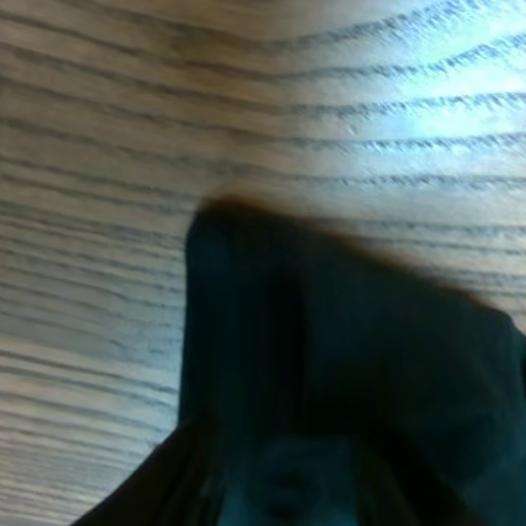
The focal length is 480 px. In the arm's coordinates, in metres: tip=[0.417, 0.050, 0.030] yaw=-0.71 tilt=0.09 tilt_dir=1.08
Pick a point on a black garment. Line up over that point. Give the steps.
Black garment: pixel (380, 411)
Going straight down, the gripper lands at: (291, 352)
Error right in the image: about 0.024 m
Error up in the image: about -0.016 m
Image right, in the arm's axes = (cos(yaw), sin(yaw)) = (cos(-0.71), sin(-0.71)) = (0.758, -0.652)
Image up, in the arm's axes = (-sin(yaw), cos(yaw)) = (0.652, 0.758)
Move = error right * image right + error up * image up = 0.024 * (0.758, -0.652) + (-0.016) * (0.652, 0.758) = (0.008, -0.028) m
Goal = tip + move = (0.417, 0.050) + (0.008, -0.028) = (0.425, 0.022) m
Length of the move = sqrt(0.008^2 + (-0.028)^2) = 0.029 m
Lined up before the move (within 0.02 m)? 0.029 >= 0.02, so no
